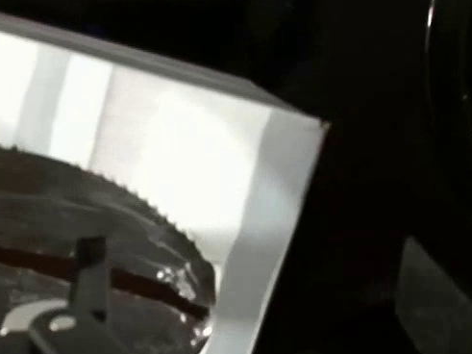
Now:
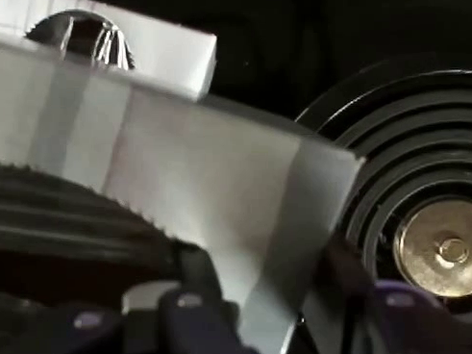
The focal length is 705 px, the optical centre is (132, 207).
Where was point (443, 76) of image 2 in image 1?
out of view
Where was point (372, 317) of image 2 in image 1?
on the gripper
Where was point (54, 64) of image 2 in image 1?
moved
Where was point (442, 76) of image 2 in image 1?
out of view
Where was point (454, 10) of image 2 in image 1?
out of view
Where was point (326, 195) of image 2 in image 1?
moved
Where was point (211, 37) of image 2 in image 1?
out of view
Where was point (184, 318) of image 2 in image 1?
on the gripper
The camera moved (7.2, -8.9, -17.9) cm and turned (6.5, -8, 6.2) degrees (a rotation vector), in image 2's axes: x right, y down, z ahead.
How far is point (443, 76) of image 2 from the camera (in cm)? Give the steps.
Match in image 1: out of view, so can't triangulate
Estimated depth ≈ 41.7 cm
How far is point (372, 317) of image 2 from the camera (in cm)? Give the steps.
Match in image 1: it moves with the camera, so can't triangulate
Estimated depth ≈ 13.4 cm
